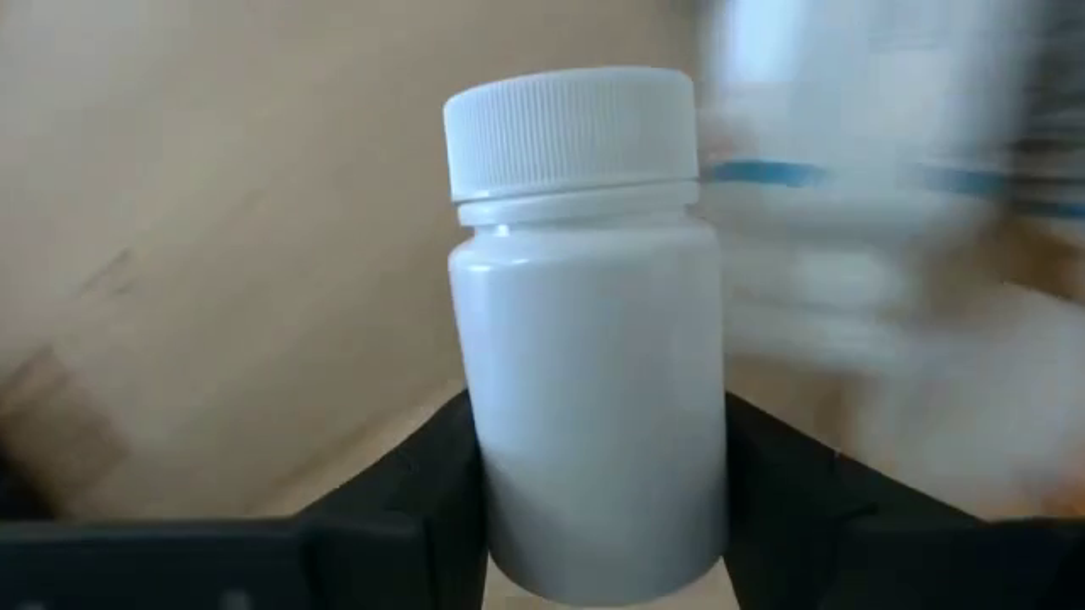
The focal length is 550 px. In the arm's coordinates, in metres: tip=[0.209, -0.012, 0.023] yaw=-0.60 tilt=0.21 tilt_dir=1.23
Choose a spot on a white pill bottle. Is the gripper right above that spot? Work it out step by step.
White pill bottle: at (584, 322)
Going straight down, the gripper lands at: (598, 406)
Gap right in the picture ≈ -0.003 m
Gap up in the picture ≈ 0.024 m
Picture right, in the arm's axes = (cos(yaw), sin(yaw)) = (cos(-0.60), sin(-0.60)) = (0.825, -0.565)
Picture up, in the arm's axes = (-sin(yaw), cos(yaw)) = (0.565, 0.825)
Move = gap right × picture right + gap up × picture up = -0.003 × (0.825, -0.565) + 0.024 × (0.565, 0.825) = (0.011, 0.021) m
Target = tip + move = (0.209, -0.012) + (0.011, 0.021) = (0.220, 0.009) m
Length of the move = √(0.011² + 0.021²) = 0.024 m
Lined up (within 0.02 m)? 0.024 ≥ 0.02, so no
